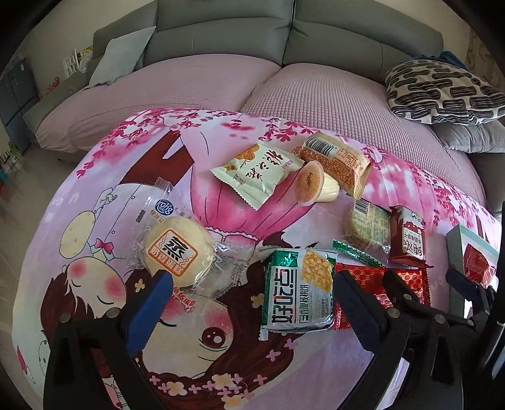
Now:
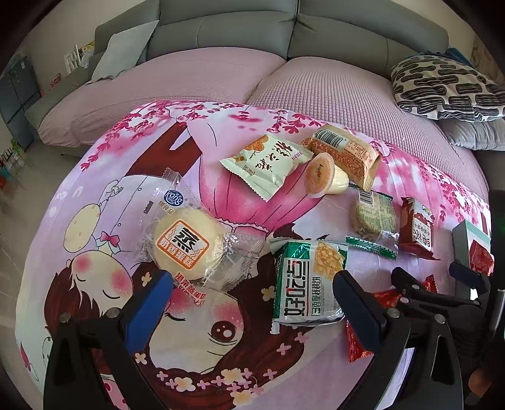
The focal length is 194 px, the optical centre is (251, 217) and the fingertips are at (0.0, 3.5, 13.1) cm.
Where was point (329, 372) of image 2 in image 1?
[320, 377]
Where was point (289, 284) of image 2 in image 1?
[277, 292]
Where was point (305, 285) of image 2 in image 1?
[293, 292]
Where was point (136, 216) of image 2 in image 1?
[129, 224]
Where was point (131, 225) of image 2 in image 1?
[124, 233]
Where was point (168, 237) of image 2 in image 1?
[158, 245]
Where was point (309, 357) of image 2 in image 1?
[298, 363]
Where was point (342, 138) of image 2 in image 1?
[333, 146]
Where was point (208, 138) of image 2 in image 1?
[201, 147]
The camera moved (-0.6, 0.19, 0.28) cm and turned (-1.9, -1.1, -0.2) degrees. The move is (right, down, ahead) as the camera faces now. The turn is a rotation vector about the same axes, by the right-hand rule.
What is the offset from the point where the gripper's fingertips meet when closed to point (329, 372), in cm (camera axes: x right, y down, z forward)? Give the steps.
Match in image 1: (320, 377)
Lens distortion: too large to triangulate
Depth by eye ≈ 11.1 cm
Right of the camera ≈ 6.4 cm
Down from the camera ≈ 12.7 cm
From the fingertips = (right, down, depth) − fingertips = (6.4, 12.7, 11.1) − (0.0, 3.5, 13.1) = (6.4, 9.2, -2.0) cm
Between the fingers? no
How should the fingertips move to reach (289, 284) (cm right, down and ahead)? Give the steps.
Match in image 1: (277, 292)
Lens distortion: small
Corrected for the turn = (277, 292) rotated by (1.9, 1.1, 0.2) degrees = (280, 285)
Parallax in x = 280 − 289 = -9 px, too small to triangulate
Depth by eye ≈ 12.7 cm
Right of the camera ≈ 2.6 cm
Down from the camera ≈ 4.7 cm
From the fingertips = (right, down, depth) − fingertips = (2.6, 4.7, 12.7) − (0.0, 3.5, 13.1) = (2.6, 1.2, -0.4) cm
Between the fingers? maybe
